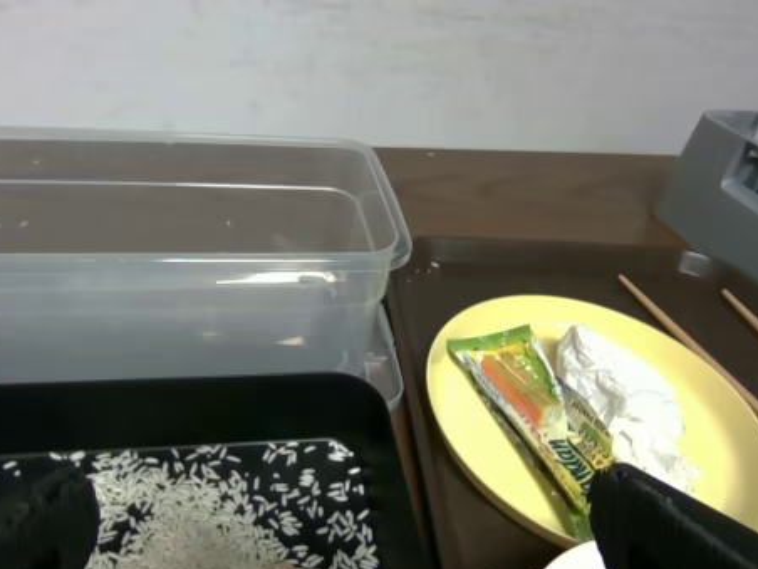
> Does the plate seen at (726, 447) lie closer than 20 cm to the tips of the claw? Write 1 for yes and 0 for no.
0
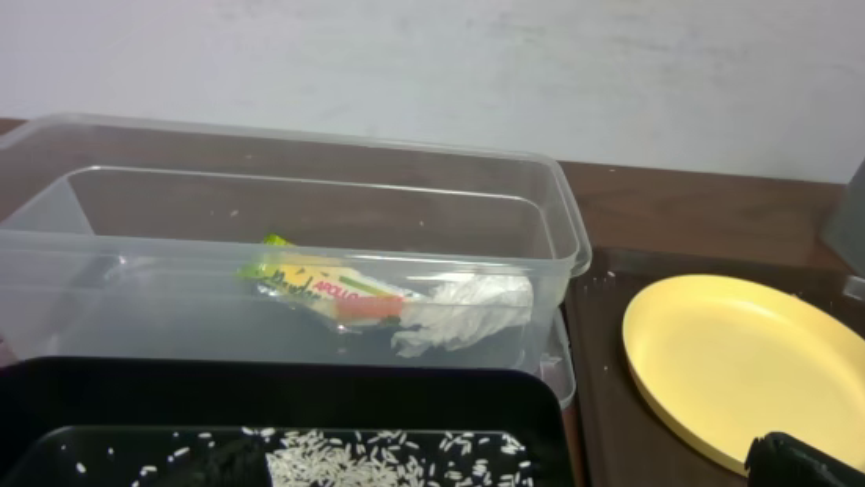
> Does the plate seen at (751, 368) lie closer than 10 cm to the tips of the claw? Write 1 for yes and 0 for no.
0
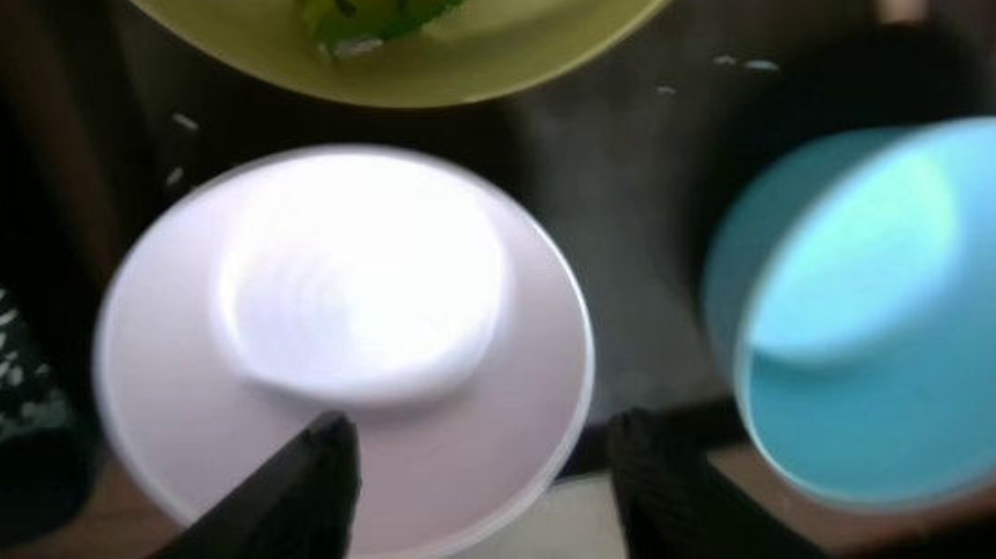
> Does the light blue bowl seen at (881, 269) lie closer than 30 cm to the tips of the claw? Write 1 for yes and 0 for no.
1
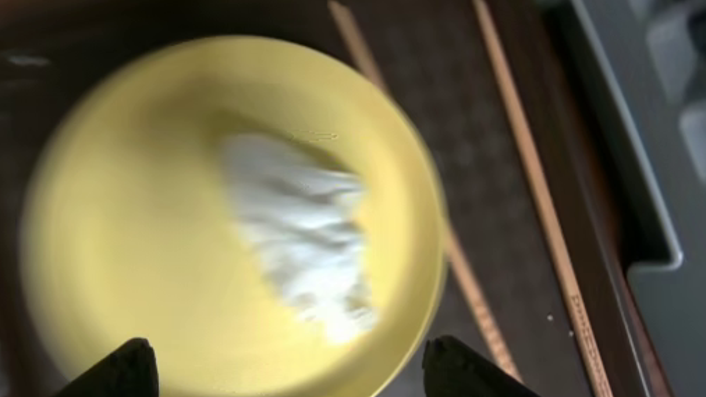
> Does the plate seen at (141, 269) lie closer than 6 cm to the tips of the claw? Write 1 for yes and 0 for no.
0
